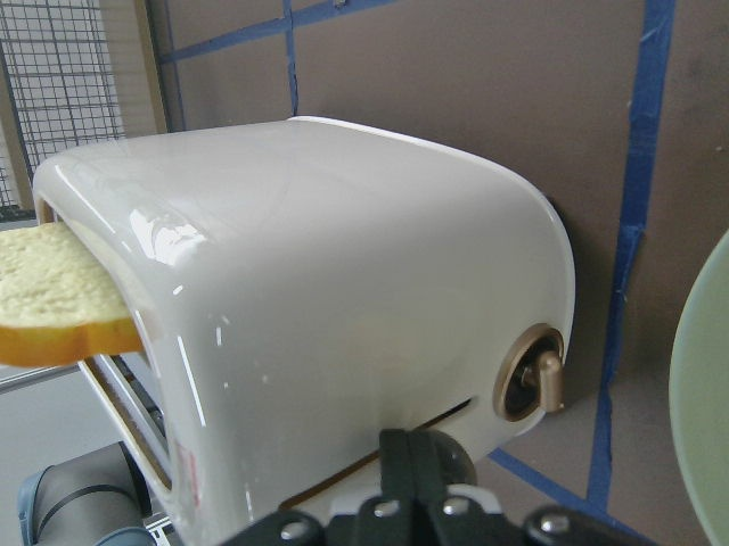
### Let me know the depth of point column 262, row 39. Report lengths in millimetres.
~383 mm

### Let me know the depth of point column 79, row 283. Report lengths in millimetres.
~192 mm

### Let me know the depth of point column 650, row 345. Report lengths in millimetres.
~201 mm

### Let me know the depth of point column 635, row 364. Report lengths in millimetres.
~208 mm

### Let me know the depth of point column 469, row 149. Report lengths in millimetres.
~250 mm

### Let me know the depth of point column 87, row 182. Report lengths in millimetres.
~195 mm

